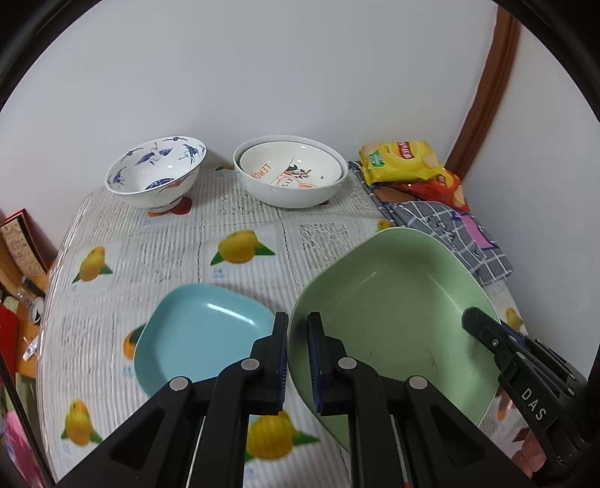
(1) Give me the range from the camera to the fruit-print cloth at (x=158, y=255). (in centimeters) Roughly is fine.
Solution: 29
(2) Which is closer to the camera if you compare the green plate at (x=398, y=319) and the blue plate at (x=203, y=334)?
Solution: green plate
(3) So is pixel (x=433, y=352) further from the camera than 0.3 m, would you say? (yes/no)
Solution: no
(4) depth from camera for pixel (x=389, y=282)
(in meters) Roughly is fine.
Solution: 0.16
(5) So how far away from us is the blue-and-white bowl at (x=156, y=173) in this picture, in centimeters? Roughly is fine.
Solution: 36
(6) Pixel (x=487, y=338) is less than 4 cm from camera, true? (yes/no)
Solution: no
